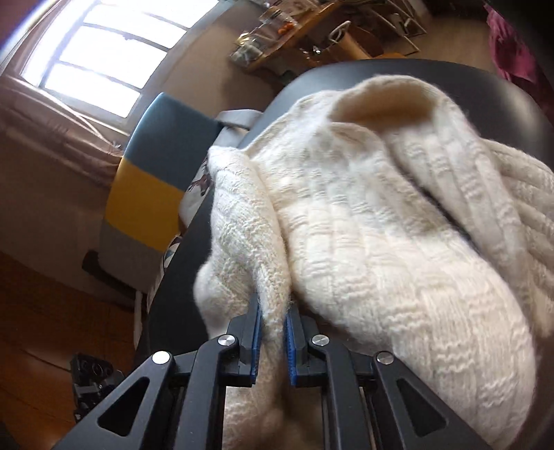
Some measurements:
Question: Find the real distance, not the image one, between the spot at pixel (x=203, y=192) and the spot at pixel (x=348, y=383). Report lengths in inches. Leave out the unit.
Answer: 32.7

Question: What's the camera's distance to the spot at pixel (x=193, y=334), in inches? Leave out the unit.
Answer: 11.9

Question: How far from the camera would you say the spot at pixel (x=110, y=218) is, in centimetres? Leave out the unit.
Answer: 95.3

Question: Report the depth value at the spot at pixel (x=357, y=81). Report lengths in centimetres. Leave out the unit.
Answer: 20.7

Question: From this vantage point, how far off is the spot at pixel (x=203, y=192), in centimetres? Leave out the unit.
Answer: 79.1

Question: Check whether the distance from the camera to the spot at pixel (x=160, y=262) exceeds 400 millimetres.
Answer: Yes

